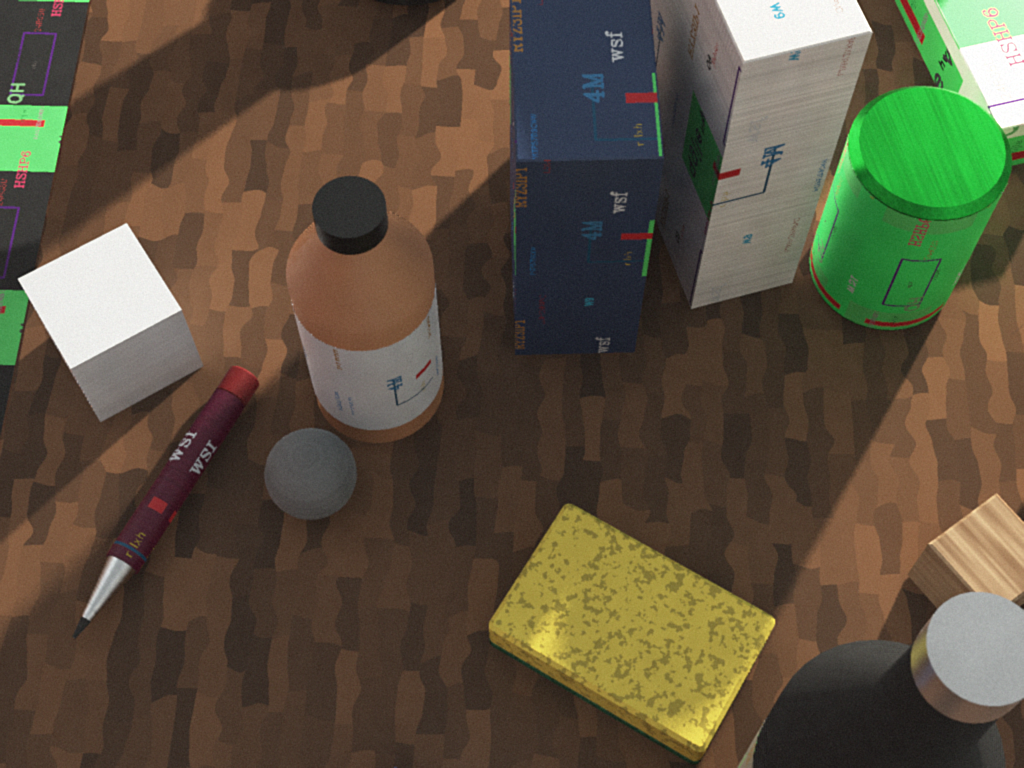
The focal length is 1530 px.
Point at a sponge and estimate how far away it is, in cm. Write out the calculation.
Pixel: (630, 632)
Edge pixels: (522, 572), (737, 693)
Apparent size = sqrt((737 - 522)**2 + (693 - 572)**2) = 247 px
Actual size ~ 10.8 cm
Depth = focal length * actual size / apparent size = 1530 * 10.8 / 247 = 66.9 cm
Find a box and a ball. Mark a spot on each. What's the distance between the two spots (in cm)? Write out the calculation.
Box: at (582, 172), depth ~ 62.4 cm
Ball: at (310, 473), depth ~ 69.3 cm
Difference across the image ~ 17.5 cm
Depth difference = 69.3 - 62.4 = 6.9 cm
Distance = sqrt(difference across the image**2 + depth difference**2) = sqrt(17.5**2 + 6.9**2) = 18.8 cm
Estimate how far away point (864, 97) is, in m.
0.84
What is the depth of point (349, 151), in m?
0.82
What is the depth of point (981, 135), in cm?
69.3
